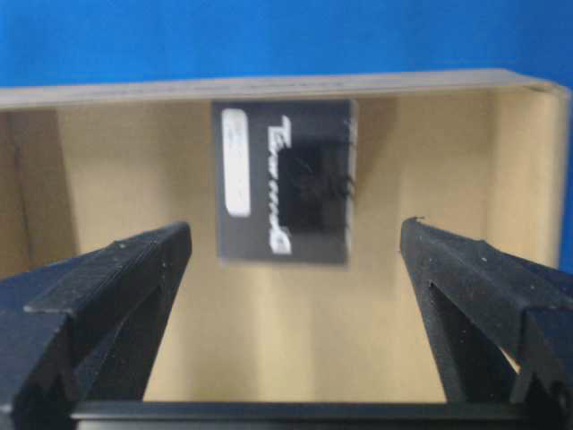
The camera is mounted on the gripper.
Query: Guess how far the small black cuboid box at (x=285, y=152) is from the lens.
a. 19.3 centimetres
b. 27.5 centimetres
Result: a
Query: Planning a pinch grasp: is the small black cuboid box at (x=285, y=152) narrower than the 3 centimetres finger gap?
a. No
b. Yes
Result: a
